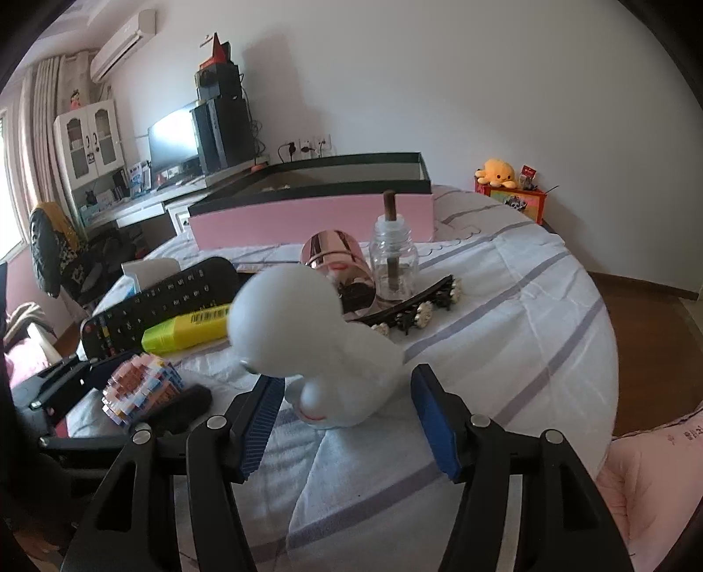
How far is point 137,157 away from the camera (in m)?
1.459

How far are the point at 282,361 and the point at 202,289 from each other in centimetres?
13.7

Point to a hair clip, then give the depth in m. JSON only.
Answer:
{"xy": [418, 308], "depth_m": 0.152}

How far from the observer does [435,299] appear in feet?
0.523

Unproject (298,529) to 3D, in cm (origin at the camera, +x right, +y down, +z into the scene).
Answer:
(-1.7, 8.1, 7.0)

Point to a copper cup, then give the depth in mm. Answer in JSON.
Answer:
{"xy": [338, 259], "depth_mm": 156}

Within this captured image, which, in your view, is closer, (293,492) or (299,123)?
(293,492)

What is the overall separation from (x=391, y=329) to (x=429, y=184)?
0.141 metres

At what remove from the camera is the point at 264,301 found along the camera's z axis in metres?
0.080

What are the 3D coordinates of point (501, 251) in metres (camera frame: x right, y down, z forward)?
(0.139, -0.045, 0.212)

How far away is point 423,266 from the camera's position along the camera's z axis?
205 millimetres

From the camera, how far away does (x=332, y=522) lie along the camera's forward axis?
7.2 centimetres

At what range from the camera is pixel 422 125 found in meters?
1.053

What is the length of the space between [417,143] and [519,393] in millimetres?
1318

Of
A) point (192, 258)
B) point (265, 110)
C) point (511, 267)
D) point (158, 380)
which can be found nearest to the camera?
point (158, 380)

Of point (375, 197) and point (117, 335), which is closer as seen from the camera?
point (117, 335)

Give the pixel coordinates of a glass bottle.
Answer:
[393,268]

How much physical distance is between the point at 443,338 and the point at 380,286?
0.051 m

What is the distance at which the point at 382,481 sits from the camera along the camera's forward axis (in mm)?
84

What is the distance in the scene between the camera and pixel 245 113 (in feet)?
3.571
